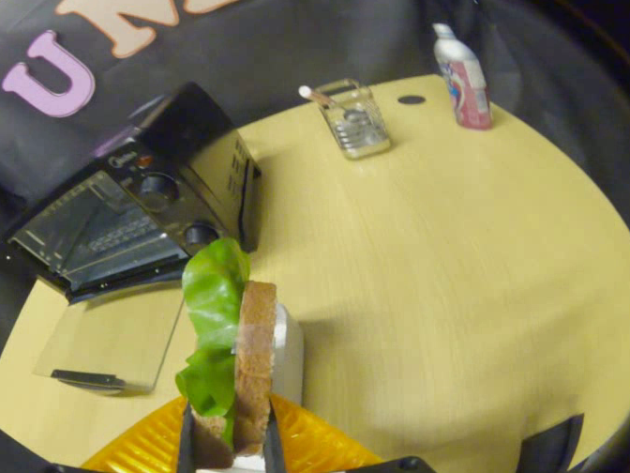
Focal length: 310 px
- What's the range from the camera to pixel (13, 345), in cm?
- Around 39.5 centimetres.
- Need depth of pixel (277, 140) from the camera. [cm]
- That's 55.7 centimetres.
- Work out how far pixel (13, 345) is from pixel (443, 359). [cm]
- Just about 81.2 centimetres.
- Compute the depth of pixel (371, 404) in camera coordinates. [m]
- Depth: 0.199 metres.
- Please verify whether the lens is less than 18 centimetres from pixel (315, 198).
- no
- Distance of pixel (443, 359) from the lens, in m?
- I'd estimate 0.209 metres.
